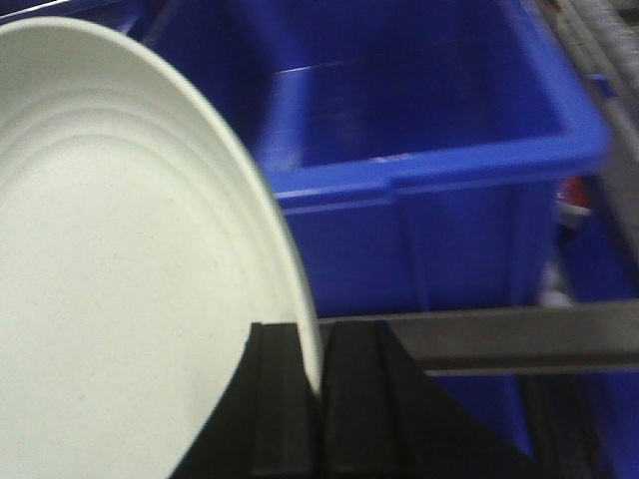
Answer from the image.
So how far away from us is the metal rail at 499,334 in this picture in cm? around 38.5 cm
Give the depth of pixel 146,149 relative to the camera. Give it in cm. around 16.1 cm
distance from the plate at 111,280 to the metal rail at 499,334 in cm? around 31.1 cm
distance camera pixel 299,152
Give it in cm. around 59.2 cm
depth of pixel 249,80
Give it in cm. around 71.5 cm
